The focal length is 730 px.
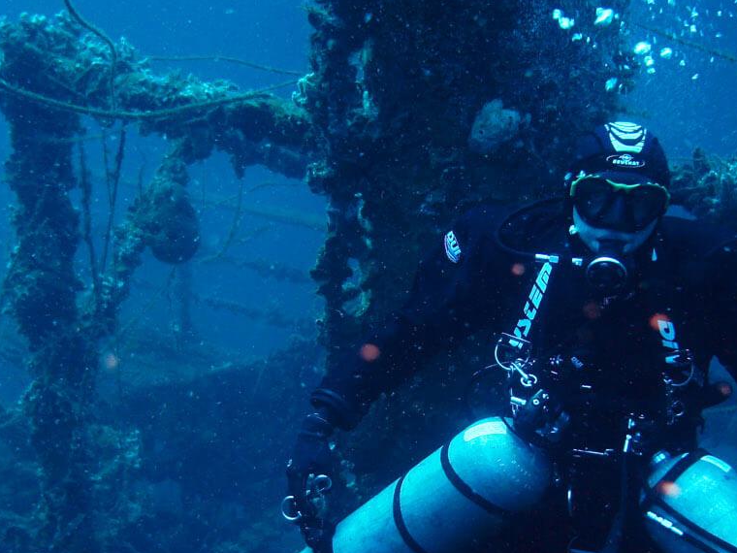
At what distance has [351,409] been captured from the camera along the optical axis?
11.4ft

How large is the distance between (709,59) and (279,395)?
81.6 metres

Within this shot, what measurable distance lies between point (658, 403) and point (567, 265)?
67 centimetres

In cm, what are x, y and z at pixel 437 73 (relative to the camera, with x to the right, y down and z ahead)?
(33, -103, 394)

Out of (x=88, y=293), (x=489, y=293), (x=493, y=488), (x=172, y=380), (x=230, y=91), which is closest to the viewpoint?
(x=493, y=488)

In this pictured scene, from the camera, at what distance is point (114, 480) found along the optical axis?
8168 millimetres

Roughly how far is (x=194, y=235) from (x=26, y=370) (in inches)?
86.6

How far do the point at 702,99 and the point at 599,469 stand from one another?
300 ft

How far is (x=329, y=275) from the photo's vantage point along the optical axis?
170 inches

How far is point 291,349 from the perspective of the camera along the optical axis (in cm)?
996

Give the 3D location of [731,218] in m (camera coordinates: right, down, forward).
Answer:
(2.17, -0.32, 4.73)

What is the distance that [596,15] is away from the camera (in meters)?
4.43

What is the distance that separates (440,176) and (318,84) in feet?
2.98

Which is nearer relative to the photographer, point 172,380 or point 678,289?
point 678,289

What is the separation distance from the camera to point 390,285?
4.11 m

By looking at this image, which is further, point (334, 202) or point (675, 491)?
point (334, 202)

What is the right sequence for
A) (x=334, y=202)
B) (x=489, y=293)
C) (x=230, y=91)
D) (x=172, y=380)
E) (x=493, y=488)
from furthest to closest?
(x=172, y=380), (x=230, y=91), (x=334, y=202), (x=489, y=293), (x=493, y=488)

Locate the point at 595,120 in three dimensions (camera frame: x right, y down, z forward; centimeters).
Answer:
(126, -86, 441)

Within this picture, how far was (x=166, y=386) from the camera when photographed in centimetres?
1005

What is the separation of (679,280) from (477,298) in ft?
2.80

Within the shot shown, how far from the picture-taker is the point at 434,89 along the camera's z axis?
13.0ft

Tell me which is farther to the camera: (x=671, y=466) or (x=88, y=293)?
(x=88, y=293)

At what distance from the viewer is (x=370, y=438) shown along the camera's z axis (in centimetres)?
411
